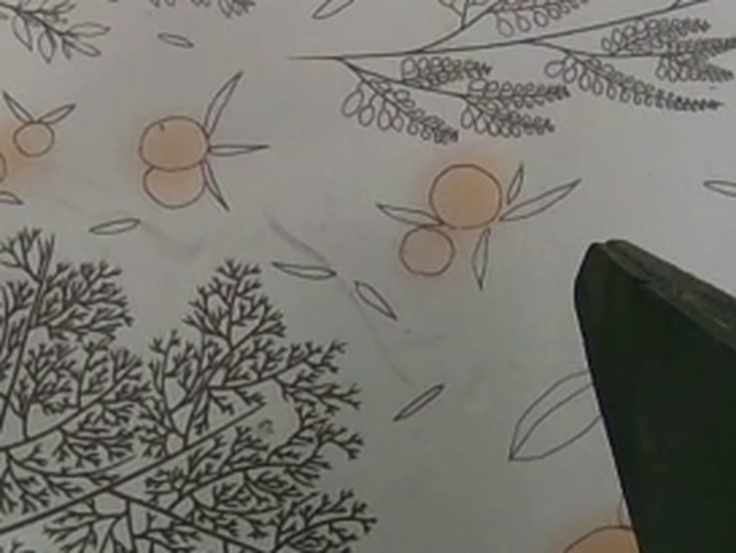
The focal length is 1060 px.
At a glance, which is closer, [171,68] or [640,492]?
[640,492]

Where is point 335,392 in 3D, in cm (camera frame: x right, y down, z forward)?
(-0.5, 1.7, 16.8)

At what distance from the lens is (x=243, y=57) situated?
17.2 cm

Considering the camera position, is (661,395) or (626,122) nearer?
(661,395)

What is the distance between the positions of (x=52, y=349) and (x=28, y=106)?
0.129 ft

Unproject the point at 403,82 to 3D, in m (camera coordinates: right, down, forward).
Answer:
(0.006, -0.032, 0.175)

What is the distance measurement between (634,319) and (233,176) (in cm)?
6.8

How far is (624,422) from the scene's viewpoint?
14.0 centimetres

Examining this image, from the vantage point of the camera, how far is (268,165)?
0.559 ft

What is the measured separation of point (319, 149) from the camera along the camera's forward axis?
172 mm

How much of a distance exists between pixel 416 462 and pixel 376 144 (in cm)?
5.0

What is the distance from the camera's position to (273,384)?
16.7cm

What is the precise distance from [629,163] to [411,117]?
0.120 feet

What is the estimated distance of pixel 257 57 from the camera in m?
0.172

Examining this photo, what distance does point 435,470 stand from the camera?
0.169m

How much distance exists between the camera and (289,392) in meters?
0.167

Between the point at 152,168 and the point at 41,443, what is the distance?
4.6cm

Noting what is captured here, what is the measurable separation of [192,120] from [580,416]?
0.077m

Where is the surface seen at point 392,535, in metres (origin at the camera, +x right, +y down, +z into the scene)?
(0.003, 0.038, 0.167)

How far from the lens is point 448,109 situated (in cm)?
17.5
